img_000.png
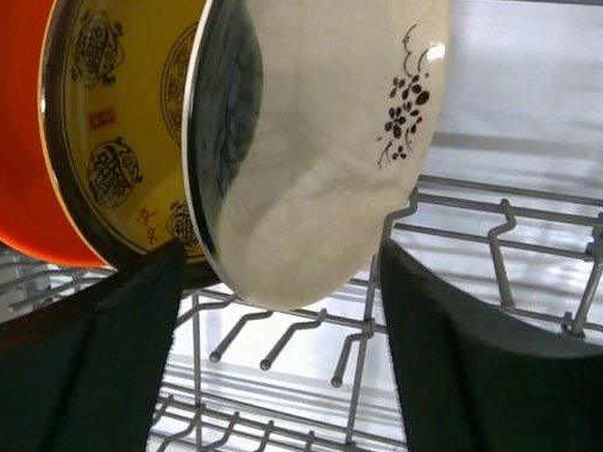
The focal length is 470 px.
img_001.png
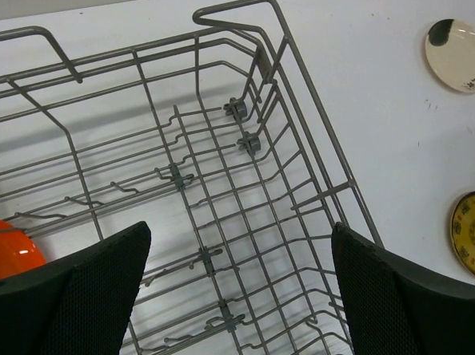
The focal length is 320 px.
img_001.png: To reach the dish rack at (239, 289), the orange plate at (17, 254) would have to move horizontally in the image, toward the right.
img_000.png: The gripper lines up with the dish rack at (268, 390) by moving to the left.
